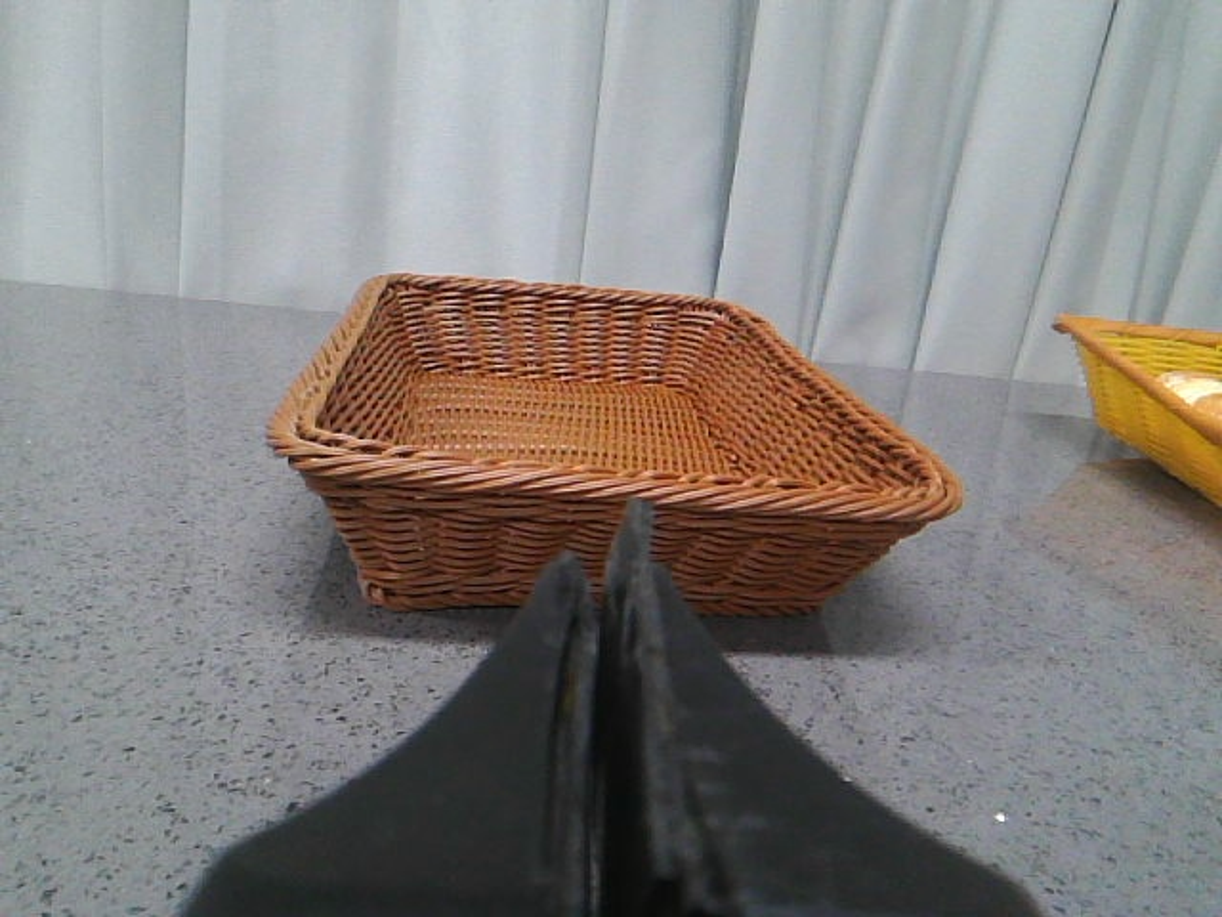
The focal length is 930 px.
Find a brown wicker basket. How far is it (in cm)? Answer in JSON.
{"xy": [611, 488], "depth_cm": 29.1}
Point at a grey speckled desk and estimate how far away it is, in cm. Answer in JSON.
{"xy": [155, 575], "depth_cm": 33.6}
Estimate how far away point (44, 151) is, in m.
0.709
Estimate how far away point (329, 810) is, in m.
0.064
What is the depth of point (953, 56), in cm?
76.1
